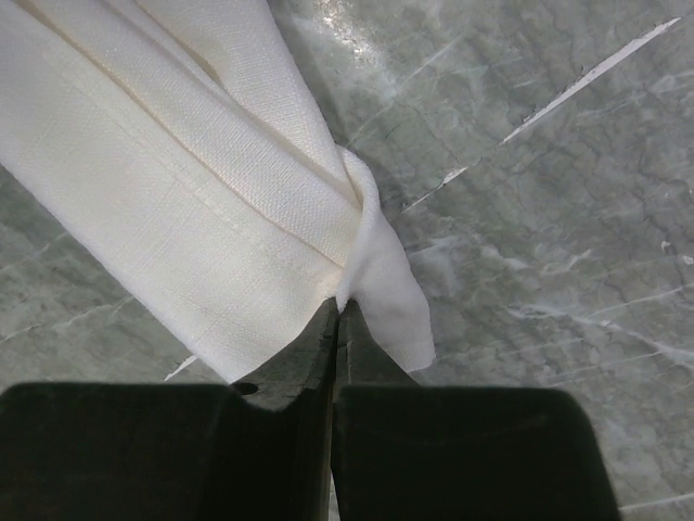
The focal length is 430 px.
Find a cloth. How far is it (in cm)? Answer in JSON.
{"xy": [163, 124], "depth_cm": 13.2}
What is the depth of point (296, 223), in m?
0.140
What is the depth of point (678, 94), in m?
0.140
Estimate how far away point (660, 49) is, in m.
0.136
